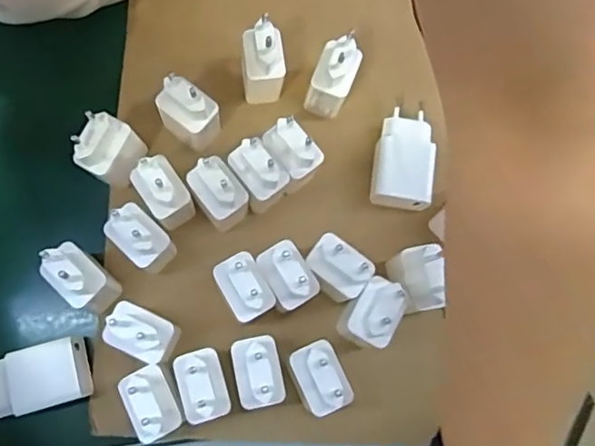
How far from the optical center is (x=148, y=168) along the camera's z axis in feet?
1.158

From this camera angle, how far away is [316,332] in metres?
0.411

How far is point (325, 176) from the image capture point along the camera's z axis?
1.442 ft

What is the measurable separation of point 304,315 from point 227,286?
2.86 inches

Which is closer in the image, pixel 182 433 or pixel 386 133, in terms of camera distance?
pixel 182 433

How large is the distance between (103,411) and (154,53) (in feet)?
0.860

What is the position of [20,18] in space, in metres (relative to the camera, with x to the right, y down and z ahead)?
(-0.199, -0.147, 0.389)

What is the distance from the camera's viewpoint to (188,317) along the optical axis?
15.82 inches

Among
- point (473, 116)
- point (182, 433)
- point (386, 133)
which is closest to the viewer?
point (473, 116)

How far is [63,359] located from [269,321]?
137 mm

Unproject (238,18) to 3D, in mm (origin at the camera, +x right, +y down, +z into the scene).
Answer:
(-46, -159, 438)

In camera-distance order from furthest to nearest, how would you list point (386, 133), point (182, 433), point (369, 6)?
point (369, 6) → point (386, 133) → point (182, 433)

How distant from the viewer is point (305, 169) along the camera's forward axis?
1.263 feet

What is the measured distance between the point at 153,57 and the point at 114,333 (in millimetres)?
218

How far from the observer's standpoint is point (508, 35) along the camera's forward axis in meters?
0.205

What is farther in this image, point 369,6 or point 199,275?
point 369,6

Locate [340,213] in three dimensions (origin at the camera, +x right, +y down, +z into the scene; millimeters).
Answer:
(31, -8, 434)

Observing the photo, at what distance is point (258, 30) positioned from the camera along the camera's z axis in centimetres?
37.8

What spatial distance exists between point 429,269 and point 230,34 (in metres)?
0.230

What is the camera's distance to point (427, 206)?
41.5 centimetres

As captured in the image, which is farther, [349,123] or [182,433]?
[349,123]

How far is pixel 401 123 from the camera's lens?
1.403 feet

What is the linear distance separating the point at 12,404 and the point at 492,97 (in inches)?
12.75
